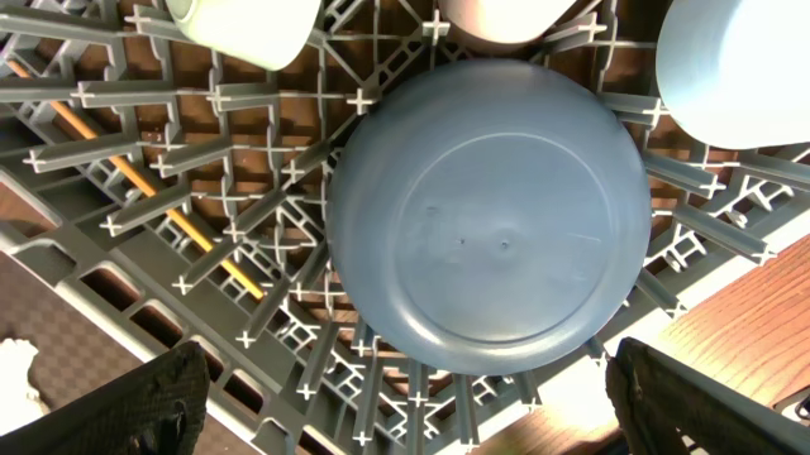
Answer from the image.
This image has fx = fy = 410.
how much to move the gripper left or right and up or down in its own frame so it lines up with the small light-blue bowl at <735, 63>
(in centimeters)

Right 15.9 centimeters / up 6.1 centimeters.

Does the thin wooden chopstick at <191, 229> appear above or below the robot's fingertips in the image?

Above.

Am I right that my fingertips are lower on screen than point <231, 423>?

No.

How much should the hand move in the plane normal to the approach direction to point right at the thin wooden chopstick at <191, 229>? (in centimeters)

Left 16.4 centimeters / down 6.3 centimeters.

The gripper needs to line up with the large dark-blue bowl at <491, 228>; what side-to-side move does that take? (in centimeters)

Right 4.7 centimeters.

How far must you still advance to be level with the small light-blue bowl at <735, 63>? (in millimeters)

About 138 millimeters.

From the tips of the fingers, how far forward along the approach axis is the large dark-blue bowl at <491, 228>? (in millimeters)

About 125 millimeters.

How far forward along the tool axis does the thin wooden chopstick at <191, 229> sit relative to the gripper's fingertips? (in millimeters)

About 215 millimeters.

